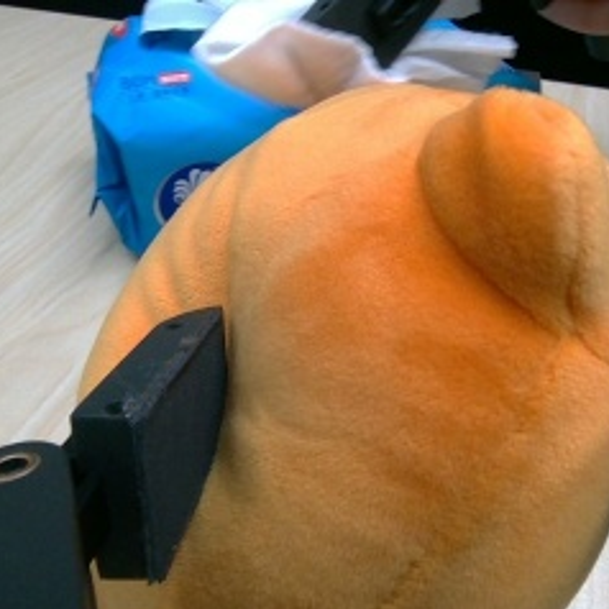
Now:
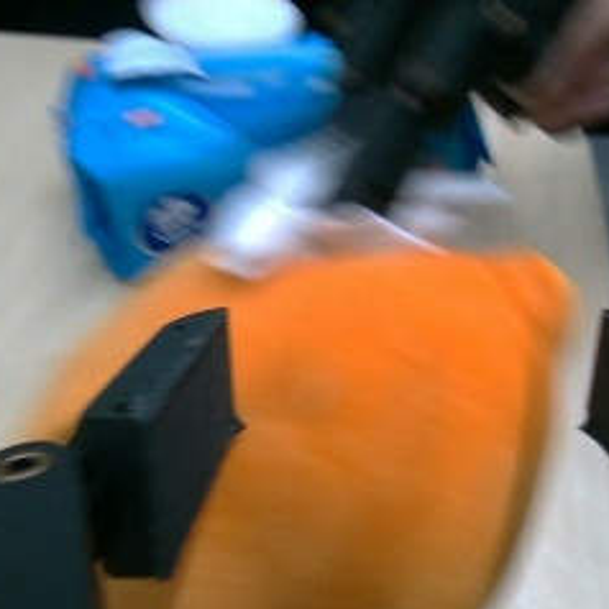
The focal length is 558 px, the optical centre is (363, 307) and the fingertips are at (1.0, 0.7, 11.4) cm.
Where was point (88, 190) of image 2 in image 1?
[110, 152]
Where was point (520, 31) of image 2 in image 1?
out of view
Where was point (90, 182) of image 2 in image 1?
[112, 143]
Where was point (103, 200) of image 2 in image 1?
[124, 163]
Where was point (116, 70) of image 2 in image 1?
[144, 23]
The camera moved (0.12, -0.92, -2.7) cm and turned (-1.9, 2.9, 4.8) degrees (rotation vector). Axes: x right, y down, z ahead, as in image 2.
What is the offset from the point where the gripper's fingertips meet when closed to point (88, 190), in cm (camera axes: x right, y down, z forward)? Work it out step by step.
In image 1: (110, 152)
Lens distortion: small
Without the rotation = (110, 152) rotated by (1.9, -2.9, -4.8) degrees = (59, 151)
Shift in y = 151 − 190 = -39 px
Pixels from centre = 151 − 307 = -156 px
Depth = (focal length × move down − pixels from centre × move ahead) ÷ shift = (558 × (-0.92) − (-156) × (-2.7)) ÷ (-39) = (-513.36 − 421.2) ÷ (-39) = -934.56 ÷ (-39) = 24.0 cm
Right of the camera ≈ -11.9 cm
Down from the camera ≈ -5.1 cm
From the fingertips = (right, down, depth) − fingertips = (-11.9, -5.1, 24.0) − (1.0, 0.7, 11.4) = (-12.9, -5.8, 12.6) cm
Between the fingers? no
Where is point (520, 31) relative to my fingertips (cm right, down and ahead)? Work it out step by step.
In image 1: out of view, so can't triangulate
Depth ≈ 13.6 cm
Right of the camera = (x − centre x) × depth ÷ focal length = (520 − 363) × 13.6 ÷ 558 = 3.8 cm
Down from the camera = (y − centre y) × depth ÷ focal length = (31 − 307) × 13.6 ÷ 558 = -6.7 cm
From the fingertips = (right, down, depth) − fingertips = (3.8, -6.7, 13.6) − (1.0, 0.7, 11.4) = (2.8, -7.4, 2.2) cm
Between the fingers? no
